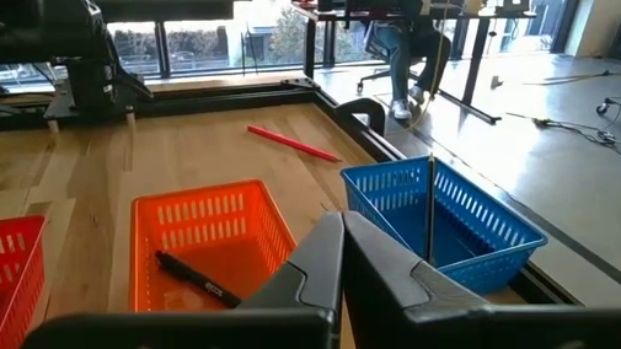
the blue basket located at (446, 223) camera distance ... 1.3 ft
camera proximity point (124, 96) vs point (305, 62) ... Point (124, 96)
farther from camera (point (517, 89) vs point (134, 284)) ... Point (517, 89)
